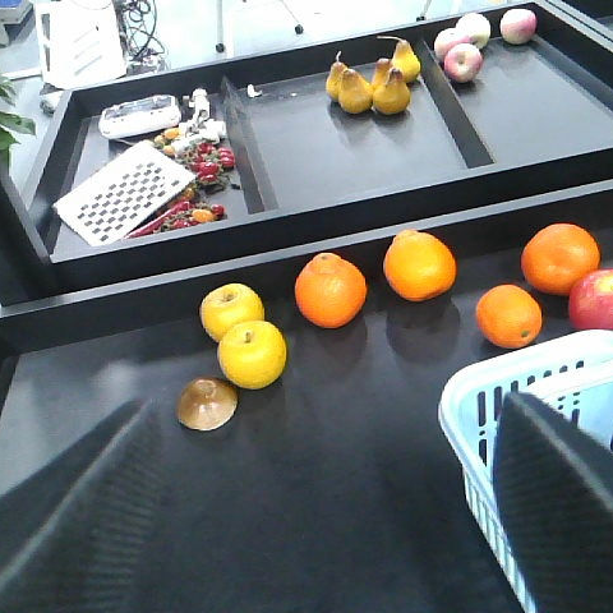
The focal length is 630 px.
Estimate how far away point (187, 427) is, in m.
0.73
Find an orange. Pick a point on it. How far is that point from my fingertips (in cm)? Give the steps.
Where the fingertips would meet: pixel (332, 439), depth ~ 12.0 cm
Orange: pixel (562, 254), depth ~ 77.0 cm
Forward = object depth - fingertip depth = 77.0 - 12.0 = 65.0 cm
Right of the fingertips ~ 27.9 cm
Down from the fingertips ~ -6.2 cm
Distance = sqrt(forward**2 + right**2 + down**2) = sqrt(65.0**2 + 27.9**2 + (-6.2)**2) = 71.0 cm
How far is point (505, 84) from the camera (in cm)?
132.4
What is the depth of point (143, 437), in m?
0.10
